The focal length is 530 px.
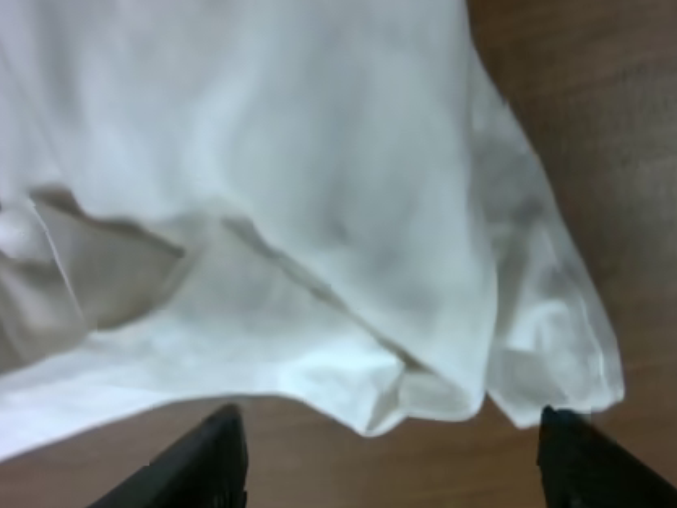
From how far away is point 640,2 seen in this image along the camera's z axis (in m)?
0.12

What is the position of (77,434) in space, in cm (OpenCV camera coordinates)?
(-11.6, 8.1, 25.4)

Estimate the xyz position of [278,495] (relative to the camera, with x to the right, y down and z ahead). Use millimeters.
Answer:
(-29, 123, 277)

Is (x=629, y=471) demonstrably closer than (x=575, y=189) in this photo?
Yes

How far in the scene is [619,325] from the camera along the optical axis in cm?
18.4

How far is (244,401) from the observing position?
0.23 metres

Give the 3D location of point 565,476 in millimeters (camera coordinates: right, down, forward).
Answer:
(35, 35, 79)

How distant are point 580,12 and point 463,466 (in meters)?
0.21

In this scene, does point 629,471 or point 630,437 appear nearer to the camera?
point 629,471

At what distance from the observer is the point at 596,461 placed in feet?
0.22

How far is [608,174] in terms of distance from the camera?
0.15 meters

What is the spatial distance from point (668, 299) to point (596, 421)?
0.07 metres

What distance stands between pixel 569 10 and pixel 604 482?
108 millimetres

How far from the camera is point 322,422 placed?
0.23 m

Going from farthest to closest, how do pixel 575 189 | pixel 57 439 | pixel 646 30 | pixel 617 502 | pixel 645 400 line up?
pixel 57 439 > pixel 645 400 > pixel 575 189 > pixel 646 30 > pixel 617 502

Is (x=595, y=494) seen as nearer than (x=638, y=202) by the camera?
Yes

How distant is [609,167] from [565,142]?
0.056 feet

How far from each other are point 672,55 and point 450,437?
0.580ft

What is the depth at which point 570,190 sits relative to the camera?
15.2 centimetres

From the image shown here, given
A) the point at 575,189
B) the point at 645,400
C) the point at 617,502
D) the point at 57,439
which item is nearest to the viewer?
the point at 617,502

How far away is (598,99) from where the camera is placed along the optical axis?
0.439 feet

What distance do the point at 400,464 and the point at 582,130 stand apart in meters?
0.18

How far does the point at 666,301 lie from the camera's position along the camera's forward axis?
17.5cm
